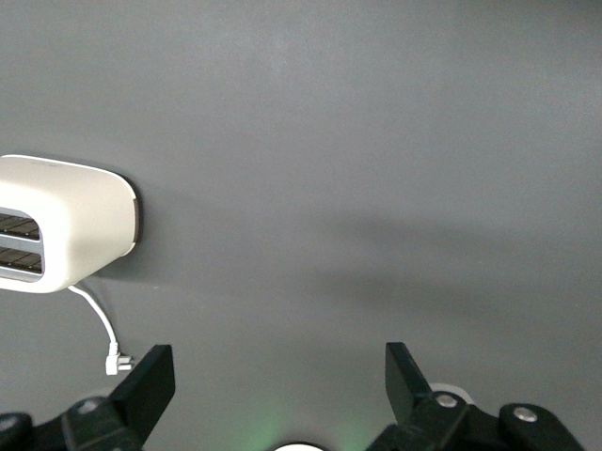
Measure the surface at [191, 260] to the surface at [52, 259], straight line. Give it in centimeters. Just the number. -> 19.7
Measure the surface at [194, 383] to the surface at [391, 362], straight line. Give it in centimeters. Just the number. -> 59.2
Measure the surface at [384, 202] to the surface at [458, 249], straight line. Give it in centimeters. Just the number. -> 12.9
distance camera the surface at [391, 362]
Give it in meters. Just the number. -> 0.144
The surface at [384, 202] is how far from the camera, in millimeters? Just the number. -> 515
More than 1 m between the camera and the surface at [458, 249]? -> No
